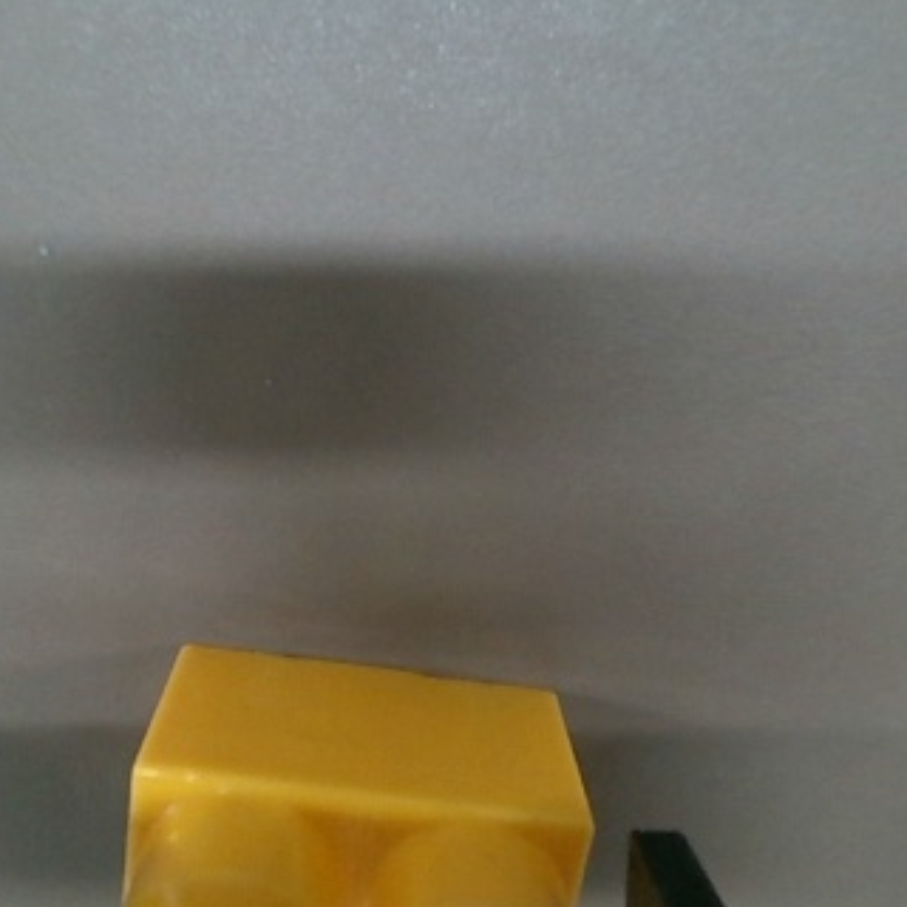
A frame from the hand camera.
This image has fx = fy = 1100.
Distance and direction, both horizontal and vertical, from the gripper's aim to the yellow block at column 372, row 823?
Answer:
Move 0.4 inches right and 0.5 inches up to align with the yellow block at column 372, row 823.
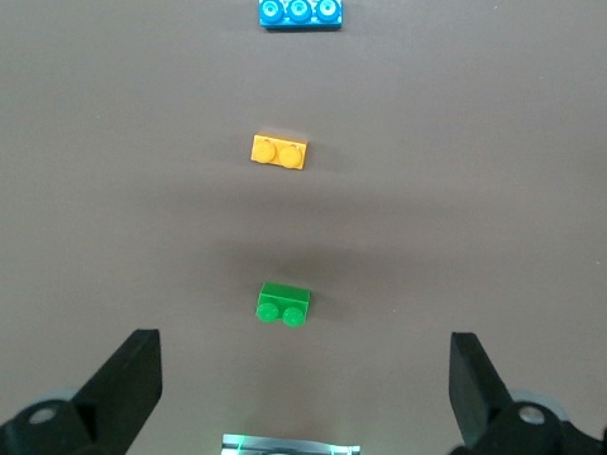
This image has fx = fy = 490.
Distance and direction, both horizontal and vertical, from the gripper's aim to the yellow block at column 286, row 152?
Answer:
Move 2.1 inches left and 1.2 inches up to align with the yellow block at column 286, row 152.
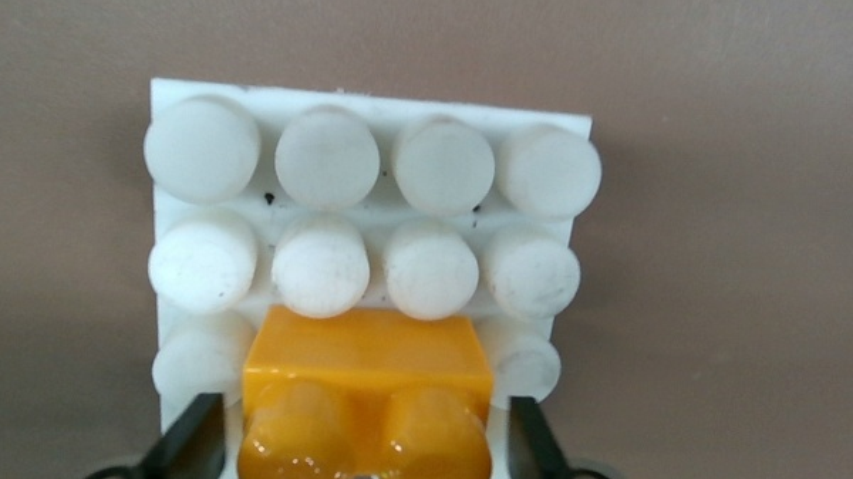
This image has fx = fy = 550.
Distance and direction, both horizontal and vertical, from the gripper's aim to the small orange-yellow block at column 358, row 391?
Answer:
Move 0.0 inches left and 0.8 inches up to align with the small orange-yellow block at column 358, row 391.
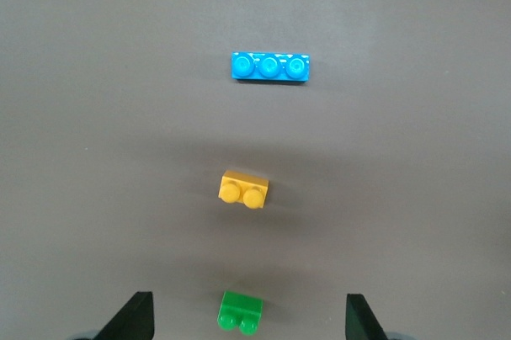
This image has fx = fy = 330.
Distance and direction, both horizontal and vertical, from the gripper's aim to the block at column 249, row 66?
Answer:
Move 0.7 inches left and 6.8 inches up to align with the block at column 249, row 66.
